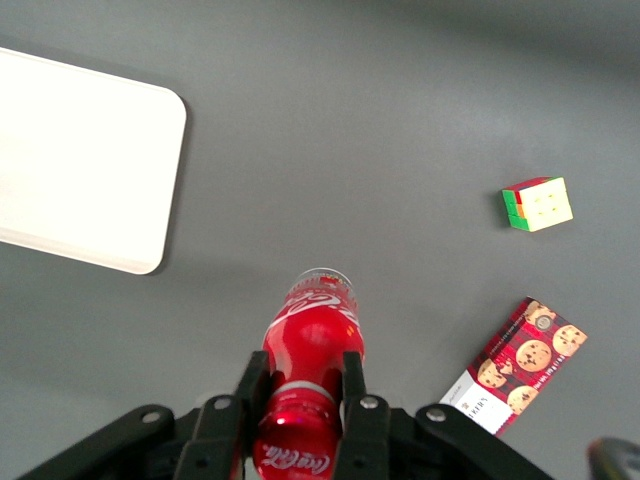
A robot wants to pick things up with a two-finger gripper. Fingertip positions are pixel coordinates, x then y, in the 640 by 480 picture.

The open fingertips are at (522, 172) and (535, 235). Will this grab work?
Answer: Yes

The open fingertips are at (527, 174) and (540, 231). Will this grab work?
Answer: Yes

